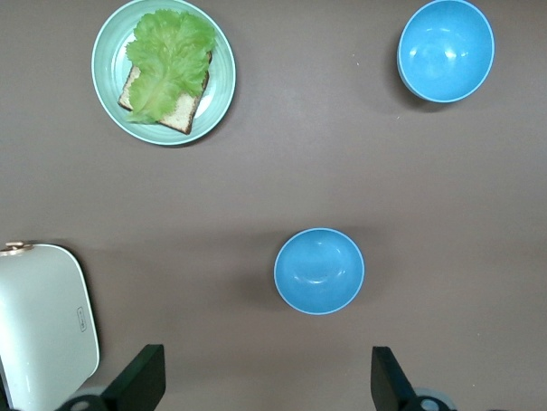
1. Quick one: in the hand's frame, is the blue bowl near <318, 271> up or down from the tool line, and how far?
52 mm down
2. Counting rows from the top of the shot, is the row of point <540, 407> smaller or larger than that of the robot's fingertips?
Larger
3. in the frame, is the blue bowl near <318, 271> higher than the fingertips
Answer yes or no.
Yes
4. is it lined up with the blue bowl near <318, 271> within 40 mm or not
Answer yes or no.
No
